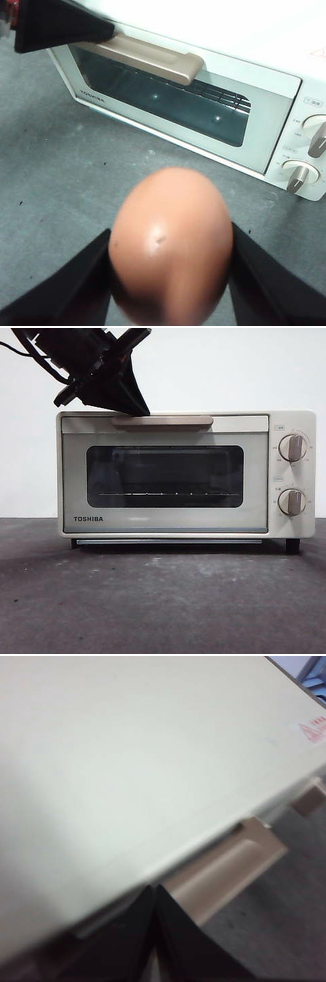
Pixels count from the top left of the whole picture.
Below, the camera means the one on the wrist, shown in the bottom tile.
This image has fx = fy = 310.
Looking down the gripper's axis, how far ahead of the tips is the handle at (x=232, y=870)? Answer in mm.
27 millimeters.
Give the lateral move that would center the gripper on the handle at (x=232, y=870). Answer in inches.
Right 1.4 inches.
